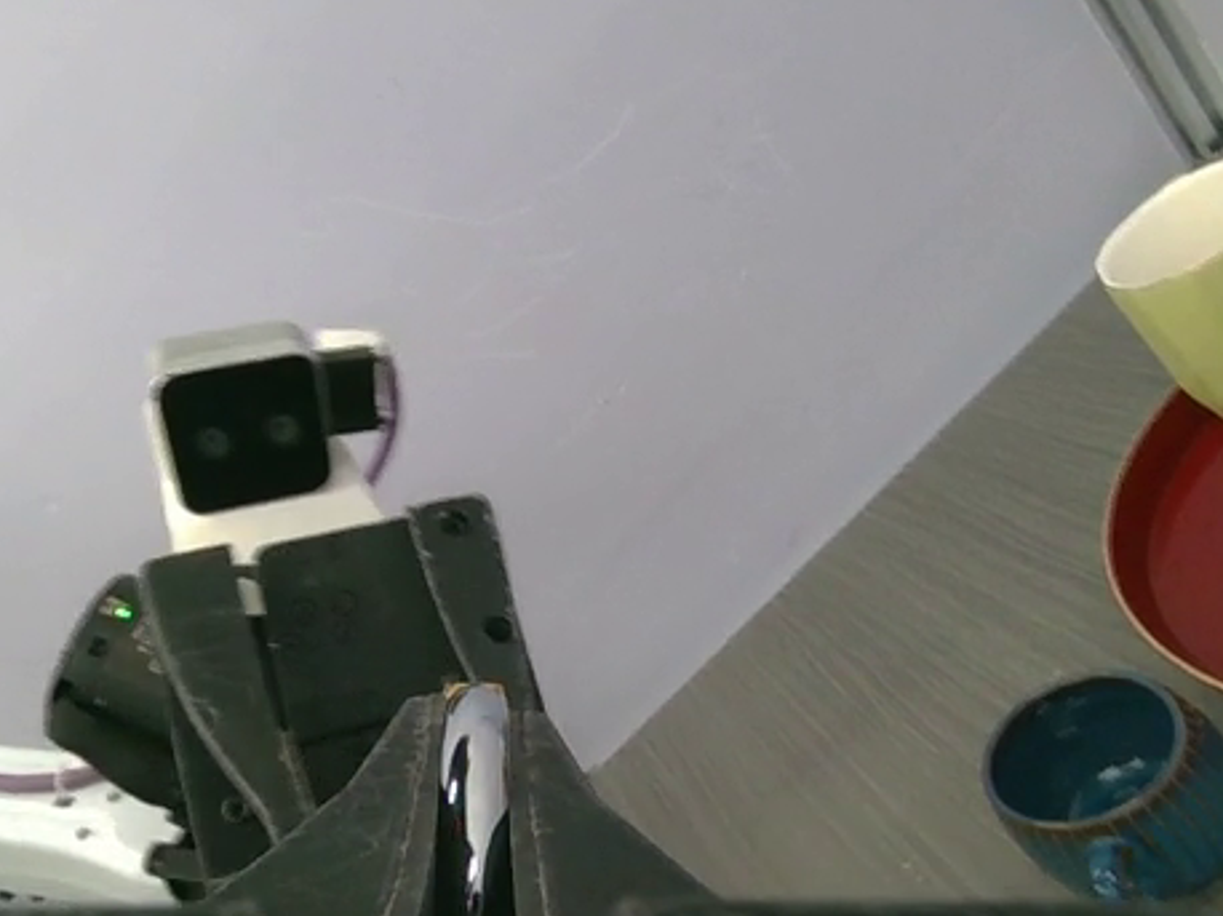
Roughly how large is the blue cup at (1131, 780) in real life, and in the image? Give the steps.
Actual size: about 8.1 cm
Endpoints: (1037, 864), (1203, 717)
Size in pixels = sqrt((1203 - 1037)^2 + (864 - 717)^2) = 222 px
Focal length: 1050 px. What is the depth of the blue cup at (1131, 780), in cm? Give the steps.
Distance from the camera = focal length * actual size / size in pixels = 1050 * 8.1 / 222 = 38.3 cm
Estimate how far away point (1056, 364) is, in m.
0.677
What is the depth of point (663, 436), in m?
0.769
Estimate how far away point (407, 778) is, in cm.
11.2
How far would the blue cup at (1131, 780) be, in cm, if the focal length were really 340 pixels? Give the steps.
Distance from the camera = focal length * actual size / size in pixels = 340 * 8.1 / 222 = 12.4 cm
